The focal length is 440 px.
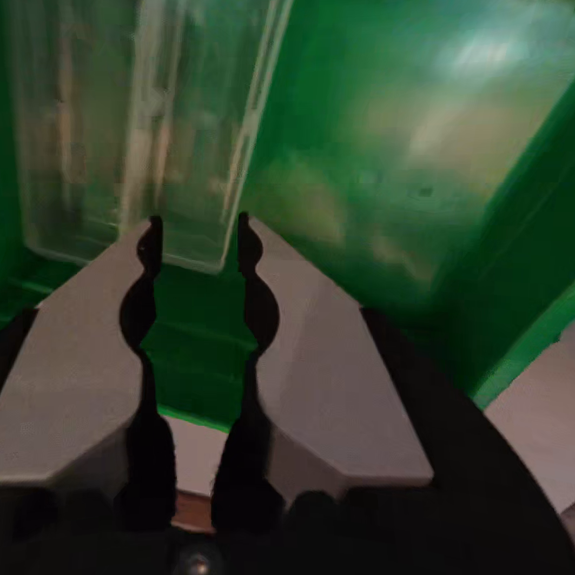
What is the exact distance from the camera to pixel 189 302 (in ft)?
0.843

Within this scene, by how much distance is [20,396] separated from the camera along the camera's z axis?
0.224 ft

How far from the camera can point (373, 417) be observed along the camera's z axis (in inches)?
3.03

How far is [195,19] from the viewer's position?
0.191m

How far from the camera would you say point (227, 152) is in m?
0.231

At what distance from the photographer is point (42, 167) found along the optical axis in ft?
0.706

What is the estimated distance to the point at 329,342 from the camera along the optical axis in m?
0.091

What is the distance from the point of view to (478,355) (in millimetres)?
267

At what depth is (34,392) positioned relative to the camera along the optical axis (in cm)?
6.9
